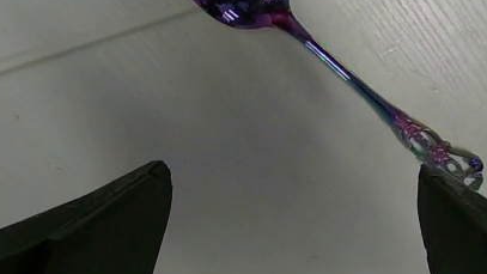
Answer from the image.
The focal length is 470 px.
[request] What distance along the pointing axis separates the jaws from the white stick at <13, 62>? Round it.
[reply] 0.08 m forward.
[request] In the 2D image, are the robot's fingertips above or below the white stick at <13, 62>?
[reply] Below.
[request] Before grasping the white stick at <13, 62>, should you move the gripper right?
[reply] No.
